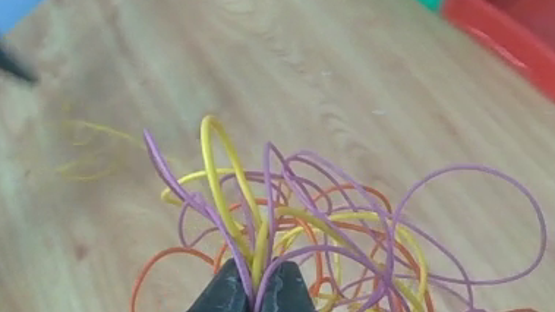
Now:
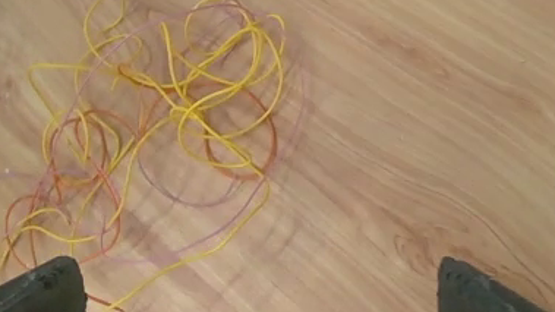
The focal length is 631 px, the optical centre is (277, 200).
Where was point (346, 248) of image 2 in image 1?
out of view
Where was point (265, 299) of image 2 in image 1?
out of view
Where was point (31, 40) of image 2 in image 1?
[274, 170]
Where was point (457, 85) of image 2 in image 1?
out of view
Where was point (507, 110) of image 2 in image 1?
out of view
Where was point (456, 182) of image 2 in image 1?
out of view
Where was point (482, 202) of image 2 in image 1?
out of view
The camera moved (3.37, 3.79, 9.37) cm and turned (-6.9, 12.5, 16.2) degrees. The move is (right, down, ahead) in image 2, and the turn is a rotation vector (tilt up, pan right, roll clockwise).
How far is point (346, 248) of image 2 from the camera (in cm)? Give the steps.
Match in image 1: out of view, so can't triangulate
Depth by eye ≈ 33.6 cm
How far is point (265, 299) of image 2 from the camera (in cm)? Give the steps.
Match in image 1: out of view, so can't triangulate
Depth by eye ≈ 34.5 cm
